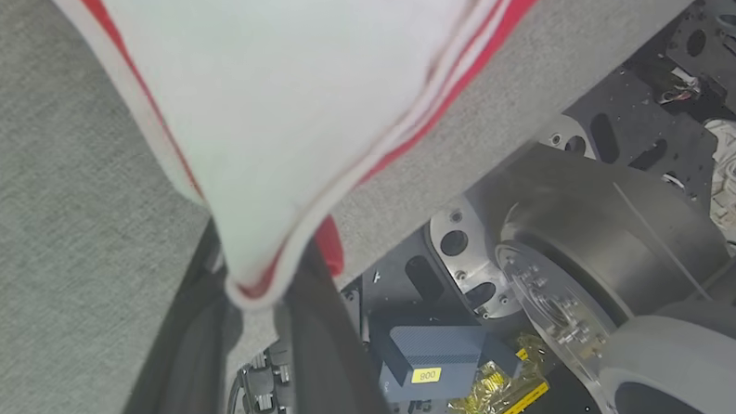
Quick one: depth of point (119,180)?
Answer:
0.113m, roughly.
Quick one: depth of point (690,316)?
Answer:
0.251m, roughly.
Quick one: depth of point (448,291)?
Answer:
0.504m, roughly.
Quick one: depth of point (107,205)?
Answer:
0.114m, roughly.
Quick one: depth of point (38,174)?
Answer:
0.102m, roughly.
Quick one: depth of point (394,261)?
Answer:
0.454m, roughly.
